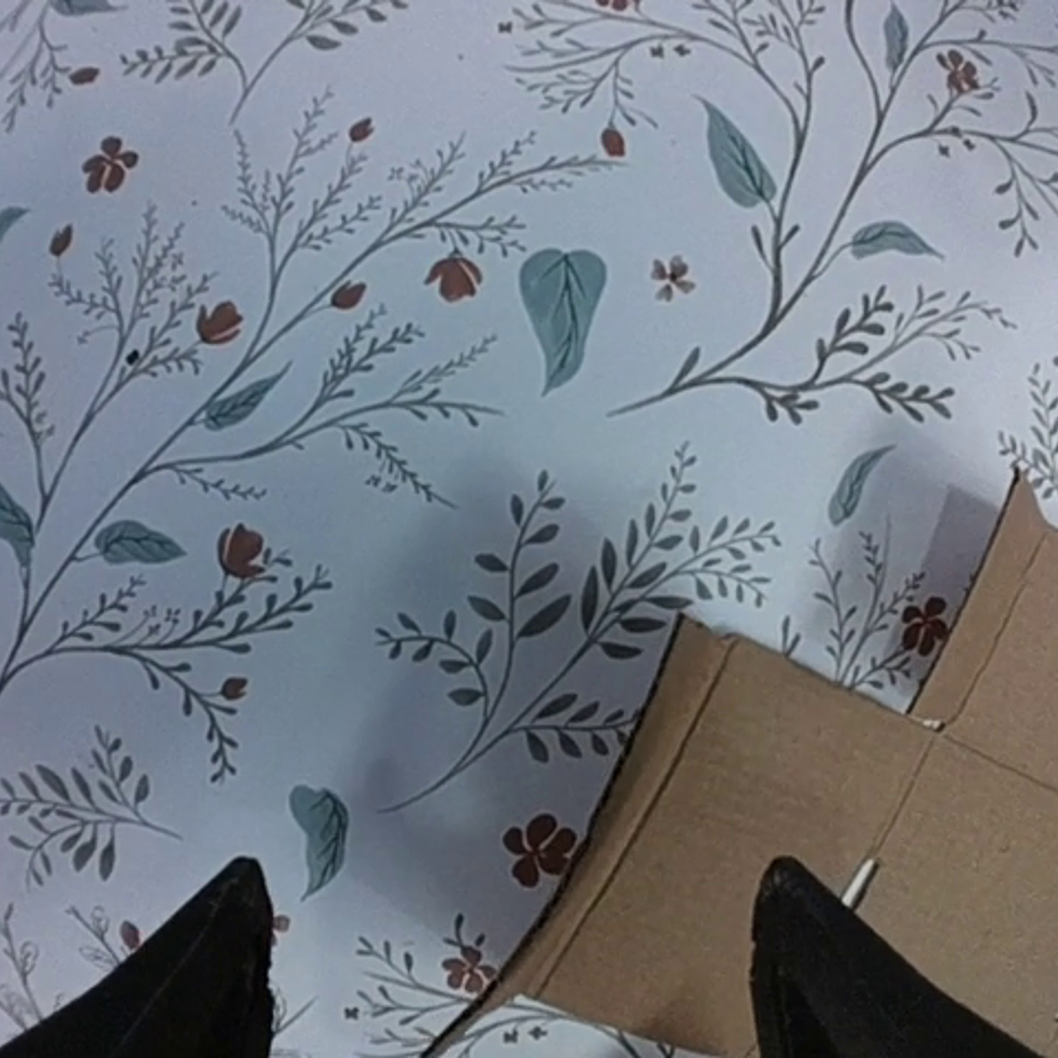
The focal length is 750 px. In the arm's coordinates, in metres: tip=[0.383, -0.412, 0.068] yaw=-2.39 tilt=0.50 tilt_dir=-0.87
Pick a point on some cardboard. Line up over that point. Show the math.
Cardboard: pixel (1034, 816)
Going straight down, the gripper lands at: (505, 779)
Gap right in the picture ≈ 0.142 m
Gap up in the picture ≈ -0.022 m
Picture right, in the arm's axes = (cos(yaw), sin(yaw)) = (cos(-2.39), sin(-2.39)) = (-0.731, -0.683)
Picture up, in the arm's axes = (-sin(yaw), cos(yaw)) = (0.683, -0.731)
Move = gap right × picture right + gap up × picture up = 0.142 × (-0.731, -0.683) + (-0.022) × (0.683, -0.731) = (-0.119, -0.081) m
Goal = tip + move = (0.383, -0.412) + (-0.119, -0.081) = (0.264, -0.493) m
Length of the move = √((-0.119)² + (-0.081)²) = 0.144 m
Lined up before moving (within 0.02 m)? 0.144 ≥ 0.02, so no
